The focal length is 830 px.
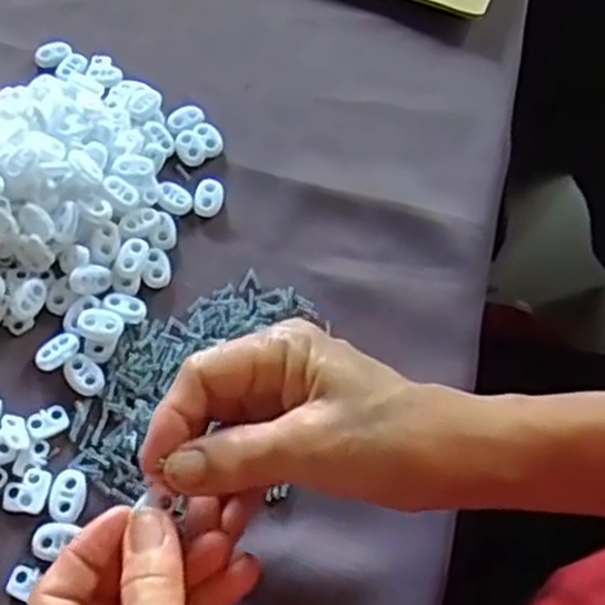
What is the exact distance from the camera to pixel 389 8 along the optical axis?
0.527 metres

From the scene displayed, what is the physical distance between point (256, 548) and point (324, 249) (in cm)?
15.7

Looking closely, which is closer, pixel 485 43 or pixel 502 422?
pixel 502 422

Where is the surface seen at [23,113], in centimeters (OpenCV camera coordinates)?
(-15.1, -10.2, 43.1)

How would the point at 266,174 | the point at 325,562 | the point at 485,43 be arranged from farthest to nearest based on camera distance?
the point at 485,43
the point at 266,174
the point at 325,562

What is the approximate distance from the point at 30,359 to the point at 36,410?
2.5 cm

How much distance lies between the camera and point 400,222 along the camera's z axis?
1.518 feet

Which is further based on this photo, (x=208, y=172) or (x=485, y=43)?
(x=485, y=43)

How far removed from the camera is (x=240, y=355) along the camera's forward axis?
0.317 metres

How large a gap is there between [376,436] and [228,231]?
0.184 meters

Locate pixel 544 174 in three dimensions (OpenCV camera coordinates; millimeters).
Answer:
(312, -171, 1116)

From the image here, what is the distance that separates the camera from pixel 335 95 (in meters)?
0.505

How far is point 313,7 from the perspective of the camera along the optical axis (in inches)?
20.93

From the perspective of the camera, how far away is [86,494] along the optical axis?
0.377m

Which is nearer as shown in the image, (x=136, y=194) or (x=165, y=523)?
(x=165, y=523)

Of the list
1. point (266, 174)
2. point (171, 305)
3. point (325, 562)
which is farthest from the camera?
point (266, 174)

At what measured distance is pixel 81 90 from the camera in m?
0.462

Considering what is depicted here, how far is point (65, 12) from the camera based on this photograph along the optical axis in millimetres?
515

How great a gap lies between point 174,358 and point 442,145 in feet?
0.671

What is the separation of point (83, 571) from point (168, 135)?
250 millimetres

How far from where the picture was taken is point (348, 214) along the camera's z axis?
0.462 metres

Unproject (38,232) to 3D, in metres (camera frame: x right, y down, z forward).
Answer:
(-0.135, -0.035, 0.413)

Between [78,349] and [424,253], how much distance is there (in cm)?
18.8
